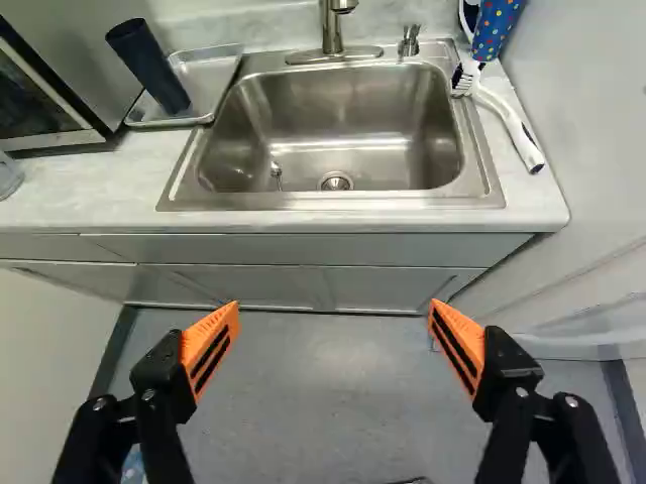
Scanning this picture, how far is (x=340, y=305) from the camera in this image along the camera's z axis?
1029mm

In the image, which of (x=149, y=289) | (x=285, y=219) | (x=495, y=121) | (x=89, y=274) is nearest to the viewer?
(x=285, y=219)

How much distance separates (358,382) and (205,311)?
2.763 feet

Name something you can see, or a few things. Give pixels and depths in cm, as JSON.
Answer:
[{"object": "metal tray", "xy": [219, 74], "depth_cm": 66.0}, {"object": "bent white tube", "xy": [514, 130], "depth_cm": 44.0}, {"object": "brush", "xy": [466, 77], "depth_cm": 47.9}, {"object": "dark blue cup", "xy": [147, 66], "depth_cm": 49.8}, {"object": "steel sink", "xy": [333, 136], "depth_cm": 77.3}, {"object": "dotted blue cup", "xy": [495, 28], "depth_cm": 50.7}]

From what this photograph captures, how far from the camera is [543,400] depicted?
0.105m

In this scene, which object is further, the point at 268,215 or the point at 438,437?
the point at 438,437

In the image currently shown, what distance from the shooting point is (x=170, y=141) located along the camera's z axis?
556mm

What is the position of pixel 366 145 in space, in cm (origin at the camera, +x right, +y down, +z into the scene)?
(11.0, -34.0, 76.9)

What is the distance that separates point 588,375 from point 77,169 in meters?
1.959

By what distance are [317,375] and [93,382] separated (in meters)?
1.056

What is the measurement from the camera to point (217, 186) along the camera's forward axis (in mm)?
555

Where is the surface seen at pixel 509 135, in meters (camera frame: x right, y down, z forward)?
(0.341, -0.226, 0.461)

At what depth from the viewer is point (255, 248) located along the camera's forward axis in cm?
52.7

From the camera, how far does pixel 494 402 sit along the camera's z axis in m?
0.110

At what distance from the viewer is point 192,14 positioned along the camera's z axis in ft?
2.110

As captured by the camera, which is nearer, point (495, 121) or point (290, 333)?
point (495, 121)

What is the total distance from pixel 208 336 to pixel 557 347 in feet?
1.895

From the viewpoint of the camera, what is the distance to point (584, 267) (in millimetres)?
357
